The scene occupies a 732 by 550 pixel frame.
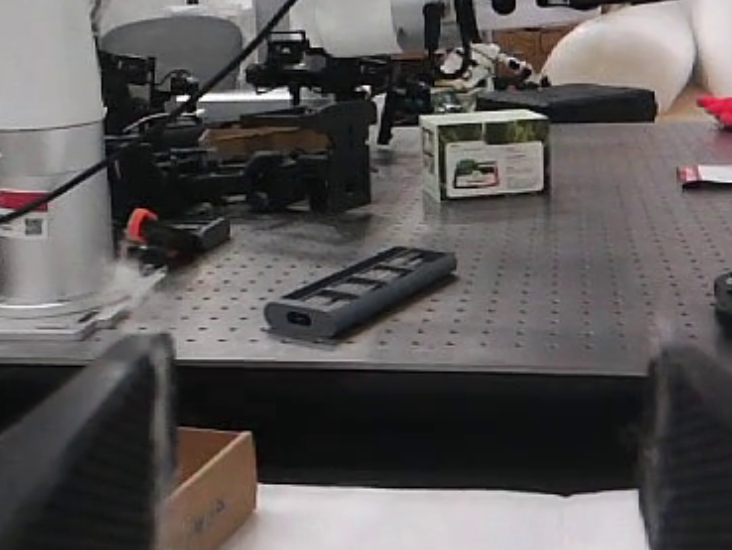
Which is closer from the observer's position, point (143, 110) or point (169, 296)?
point (169, 296)

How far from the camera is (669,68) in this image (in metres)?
2.15

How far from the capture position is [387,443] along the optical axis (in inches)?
27.26

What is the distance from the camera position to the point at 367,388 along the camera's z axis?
0.68 m

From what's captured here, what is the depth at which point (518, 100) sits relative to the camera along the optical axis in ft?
6.29

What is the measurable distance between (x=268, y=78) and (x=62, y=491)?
1493 millimetres

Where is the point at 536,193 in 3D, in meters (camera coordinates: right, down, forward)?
(0.208, -0.098, 1.174)

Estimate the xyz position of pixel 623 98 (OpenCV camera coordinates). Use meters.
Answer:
(0.518, -0.352, 1.904)

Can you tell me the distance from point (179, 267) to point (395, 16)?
32.7 cm

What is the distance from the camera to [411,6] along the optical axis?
760mm

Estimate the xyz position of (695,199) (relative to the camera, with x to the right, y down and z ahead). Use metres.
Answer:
(0.382, -0.086, 1.112)

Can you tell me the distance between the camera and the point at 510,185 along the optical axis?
1161 millimetres

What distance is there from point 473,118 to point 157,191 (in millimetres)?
381

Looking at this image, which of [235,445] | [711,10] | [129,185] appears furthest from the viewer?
[711,10]

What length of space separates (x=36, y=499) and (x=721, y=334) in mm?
678

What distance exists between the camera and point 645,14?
7.404 ft

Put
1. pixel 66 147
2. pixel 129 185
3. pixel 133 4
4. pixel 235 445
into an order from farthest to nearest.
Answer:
pixel 133 4, pixel 129 185, pixel 66 147, pixel 235 445

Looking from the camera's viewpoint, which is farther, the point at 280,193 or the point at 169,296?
the point at 280,193

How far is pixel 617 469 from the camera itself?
659 millimetres

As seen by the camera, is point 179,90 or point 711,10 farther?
point 711,10

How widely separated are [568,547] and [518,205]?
0.60 m

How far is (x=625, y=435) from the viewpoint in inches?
25.86

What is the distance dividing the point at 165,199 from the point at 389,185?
28.6 cm
